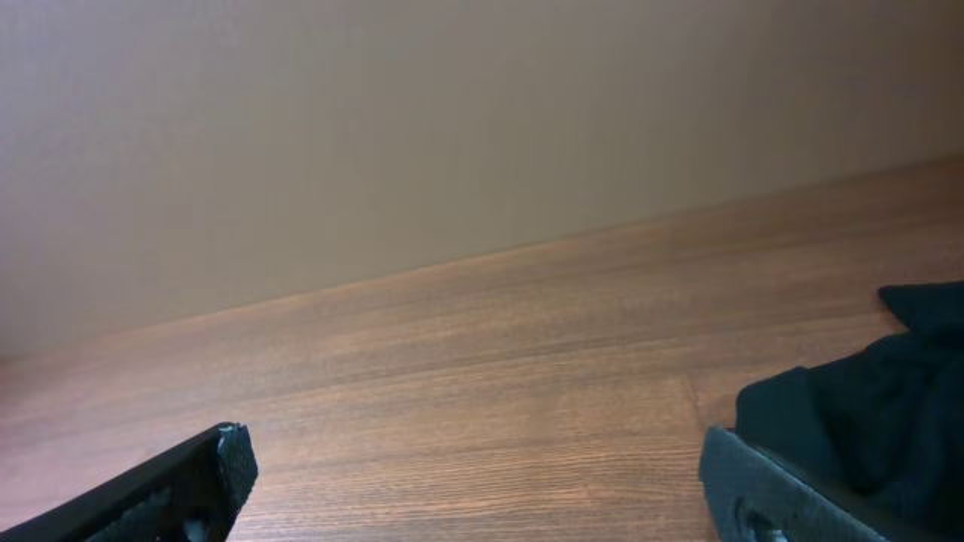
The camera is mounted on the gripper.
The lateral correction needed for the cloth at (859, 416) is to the right.
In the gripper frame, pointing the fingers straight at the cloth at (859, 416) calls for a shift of 22.1 cm to the right and 12.3 cm down.
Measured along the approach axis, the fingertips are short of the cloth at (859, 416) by 15.0 cm.
